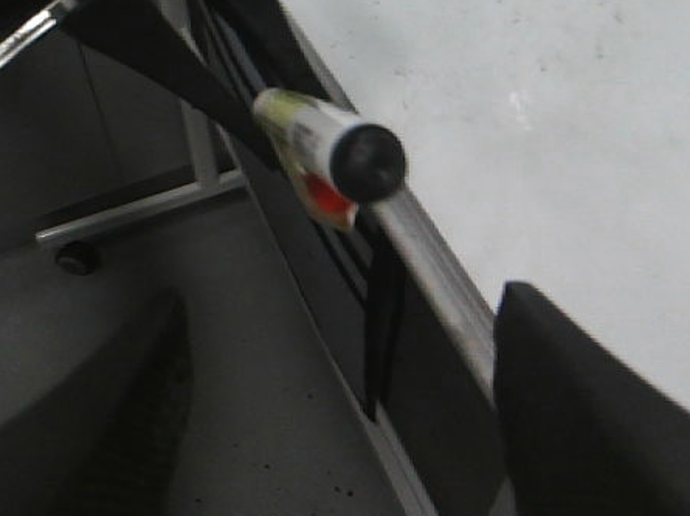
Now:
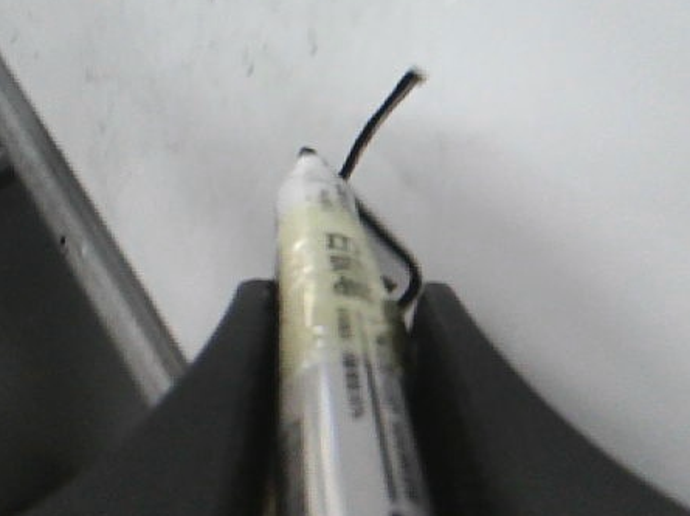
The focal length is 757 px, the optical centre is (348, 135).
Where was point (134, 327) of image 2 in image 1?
[415, 244]
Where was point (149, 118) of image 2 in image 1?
[448, 101]
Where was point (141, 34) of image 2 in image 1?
[451, 44]
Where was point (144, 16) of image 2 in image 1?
[456, 32]
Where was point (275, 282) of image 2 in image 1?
on the gripper
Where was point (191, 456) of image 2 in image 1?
on the gripper
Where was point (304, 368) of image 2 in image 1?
moved
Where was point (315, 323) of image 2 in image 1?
moved
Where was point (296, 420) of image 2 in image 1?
moved
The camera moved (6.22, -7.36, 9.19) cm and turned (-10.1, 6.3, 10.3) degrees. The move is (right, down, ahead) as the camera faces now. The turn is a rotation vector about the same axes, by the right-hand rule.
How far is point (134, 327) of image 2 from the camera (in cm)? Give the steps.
Match in image 1: (415, 244)
Lens distortion: small
Without the rotation = (415, 244) rotated by (10.1, -6.3, -10.3) degrees = (338, 104)
Parallax in y = 104 - 327 = -223 px
Pixels from centre = 104 - 135 = -31 px
Depth = (focal length * move down - pixels from centre * move ahead) / parallax = (757 * (-7.36) - (-31) * 9.19) / (-223) = (-5571.52 - (-284.89)) / (-223) = -5286.63 / (-223) = 23.7 cm
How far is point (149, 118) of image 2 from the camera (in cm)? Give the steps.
Match in image 1: (448, 101)
Lens distortion: small
Without the rotation = (448, 101) rotated by (10.1, -6.3, -10.3) degrees = (346, -44)
Parallax in x = 346 - 149 = 197 px
Pixels from centre = 346 - 348 = -2 px
Depth = (focal length * move right - pixels from centre * move ahead) / parallax = (757 * 6.22 - (-2) * 9.19) / 197 = (4708.54 - (-18.38)) / 197 = 4726.92 / 197 = 24.0 cm
